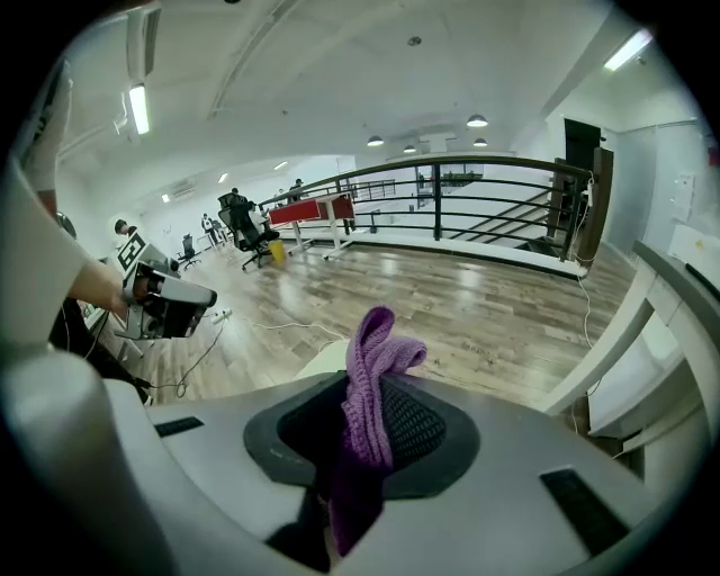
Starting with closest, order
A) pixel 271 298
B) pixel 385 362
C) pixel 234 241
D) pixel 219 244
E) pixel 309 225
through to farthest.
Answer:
pixel 385 362, pixel 271 298, pixel 234 241, pixel 309 225, pixel 219 244

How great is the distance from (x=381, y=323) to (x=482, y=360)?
3.020 ft

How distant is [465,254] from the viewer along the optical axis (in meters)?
1.670

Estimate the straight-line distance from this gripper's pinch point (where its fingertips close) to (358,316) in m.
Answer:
1.088

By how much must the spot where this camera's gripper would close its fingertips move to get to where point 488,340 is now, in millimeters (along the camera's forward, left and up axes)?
(713, -725, -235)

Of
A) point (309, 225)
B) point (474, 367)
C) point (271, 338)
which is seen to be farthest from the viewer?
point (309, 225)

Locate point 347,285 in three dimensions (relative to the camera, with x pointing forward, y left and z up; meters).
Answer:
(1.572, 0.148, 0.044)

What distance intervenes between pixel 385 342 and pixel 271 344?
1.209 meters

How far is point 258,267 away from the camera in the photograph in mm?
2438

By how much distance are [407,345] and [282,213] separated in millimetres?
2575

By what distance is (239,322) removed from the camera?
1345mm

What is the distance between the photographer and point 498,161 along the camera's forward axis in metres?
1.073

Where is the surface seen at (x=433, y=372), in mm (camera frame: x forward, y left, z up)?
(748, -345, -406)

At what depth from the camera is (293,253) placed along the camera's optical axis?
2.676m

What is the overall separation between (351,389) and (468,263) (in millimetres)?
1846

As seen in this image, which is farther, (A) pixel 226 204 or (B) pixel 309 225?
(B) pixel 309 225

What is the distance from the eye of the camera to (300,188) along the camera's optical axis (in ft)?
8.937

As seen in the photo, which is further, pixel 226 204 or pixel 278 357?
pixel 226 204

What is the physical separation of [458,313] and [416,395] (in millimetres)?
1147

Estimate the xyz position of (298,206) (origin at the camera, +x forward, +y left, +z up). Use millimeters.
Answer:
(1896, 790, 1028)

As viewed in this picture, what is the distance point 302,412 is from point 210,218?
23.743 feet

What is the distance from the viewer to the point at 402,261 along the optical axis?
180.8cm

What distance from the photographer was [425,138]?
4.506 metres

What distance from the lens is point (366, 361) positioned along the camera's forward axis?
106 mm

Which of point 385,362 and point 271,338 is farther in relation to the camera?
point 271,338

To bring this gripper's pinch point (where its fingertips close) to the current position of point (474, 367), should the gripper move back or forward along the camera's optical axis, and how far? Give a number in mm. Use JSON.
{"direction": "forward", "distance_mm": 611}

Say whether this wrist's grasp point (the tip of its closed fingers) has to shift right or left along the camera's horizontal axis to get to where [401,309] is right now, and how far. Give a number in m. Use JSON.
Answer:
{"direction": "right", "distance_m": 0.274}
